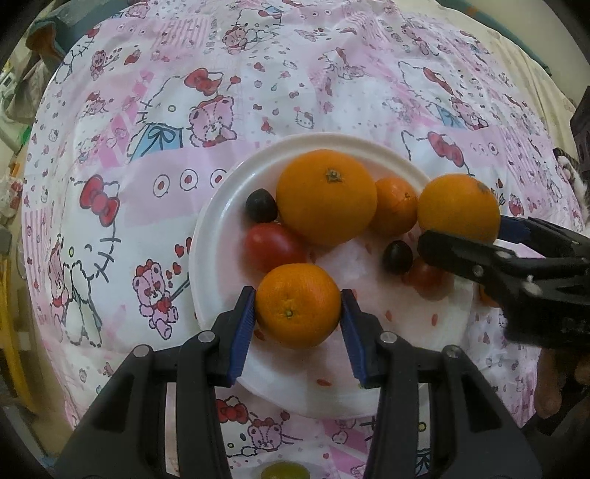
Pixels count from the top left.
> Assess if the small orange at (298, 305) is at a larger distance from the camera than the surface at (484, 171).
No
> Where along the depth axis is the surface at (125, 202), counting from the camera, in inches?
5.3 in
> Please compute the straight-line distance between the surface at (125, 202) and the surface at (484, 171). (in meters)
0.349 m
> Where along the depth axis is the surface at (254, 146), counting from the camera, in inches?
6.7 in
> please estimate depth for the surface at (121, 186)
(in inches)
5.4 in
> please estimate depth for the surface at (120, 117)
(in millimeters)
155 mm
